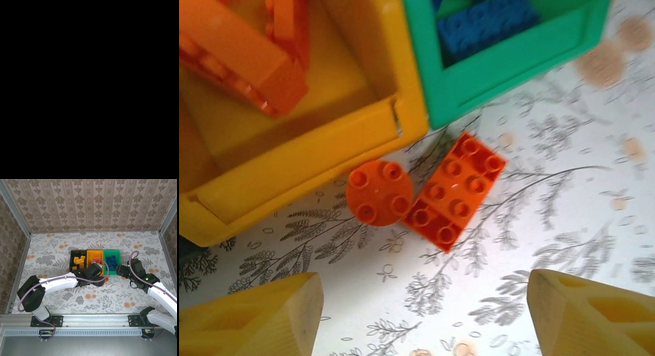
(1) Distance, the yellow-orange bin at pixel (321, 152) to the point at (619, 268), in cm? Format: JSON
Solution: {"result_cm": 19.7}
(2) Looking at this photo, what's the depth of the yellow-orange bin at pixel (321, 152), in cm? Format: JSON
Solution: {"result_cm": 13.2}
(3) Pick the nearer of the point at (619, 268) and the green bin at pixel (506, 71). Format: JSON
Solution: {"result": "green bin at pixel (506, 71)"}
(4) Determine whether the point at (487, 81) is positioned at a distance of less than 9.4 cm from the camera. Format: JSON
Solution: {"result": false}
